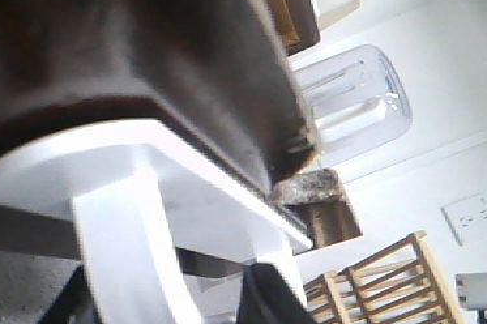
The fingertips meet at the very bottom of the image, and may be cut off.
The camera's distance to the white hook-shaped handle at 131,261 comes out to 9 cm.
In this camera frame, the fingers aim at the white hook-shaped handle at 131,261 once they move up.
